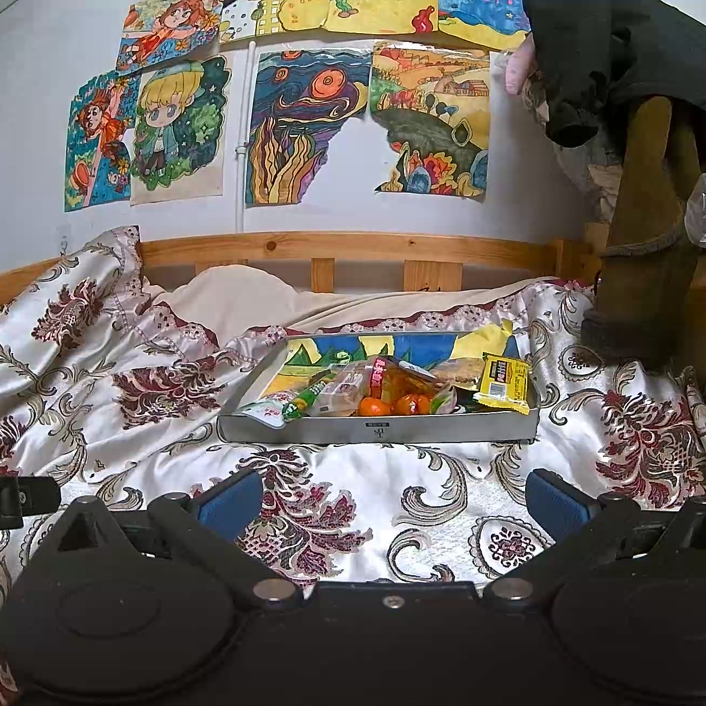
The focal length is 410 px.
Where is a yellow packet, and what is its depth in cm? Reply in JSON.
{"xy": [504, 376], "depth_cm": 42.2}
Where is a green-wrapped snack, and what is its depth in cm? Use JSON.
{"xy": [308, 395], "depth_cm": 42.3}
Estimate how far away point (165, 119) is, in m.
0.685
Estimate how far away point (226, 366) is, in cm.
56.7
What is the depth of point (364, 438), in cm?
40.6
